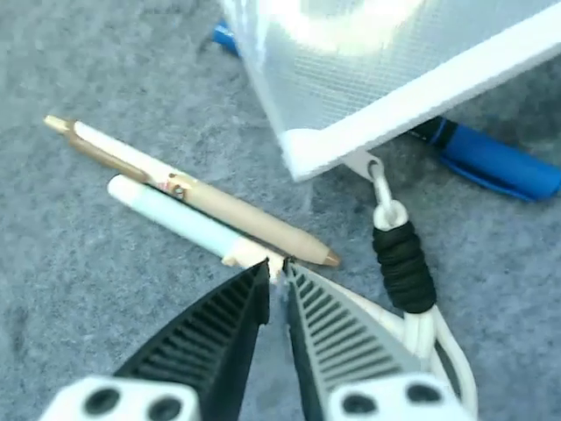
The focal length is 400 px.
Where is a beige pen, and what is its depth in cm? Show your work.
Pixel: (106, 149)
Endpoints: (45, 120), (338, 263)
Apparent span = √((338 − 45)² + (263 − 120)²) = 326 px
True span ≈ 14.5 cm
Depth = focal length × true span / apparent span = 400 × 14.5 / 326 = 17.8 cm
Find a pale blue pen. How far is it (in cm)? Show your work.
Pixel: (237, 250)
Endpoints: (188, 239), (201, 214)
Apparent span = √((201 − 188)² + (239 − 214)²) = 28 px
True span ≈ 1.2 cm
Depth = focal length × true span / apparent span = 400 × 1.2 / 28 = 17.1 cm
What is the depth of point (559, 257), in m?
0.15
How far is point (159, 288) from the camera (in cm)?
18.4
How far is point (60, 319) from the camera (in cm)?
19.8
